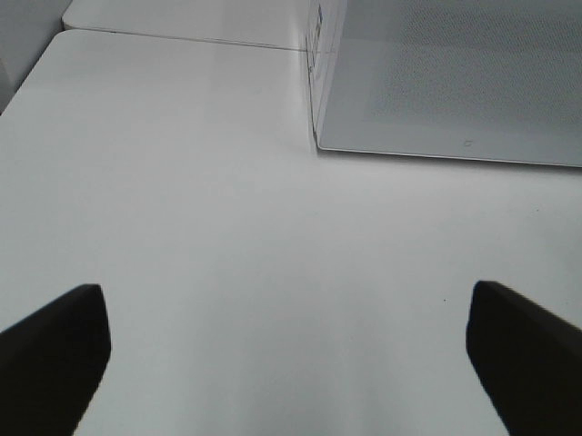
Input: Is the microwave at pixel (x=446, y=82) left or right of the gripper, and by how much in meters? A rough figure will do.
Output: right by 0.17
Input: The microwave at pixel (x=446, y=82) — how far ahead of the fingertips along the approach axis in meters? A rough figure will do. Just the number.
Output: 0.37
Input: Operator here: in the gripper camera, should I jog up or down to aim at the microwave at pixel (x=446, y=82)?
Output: up
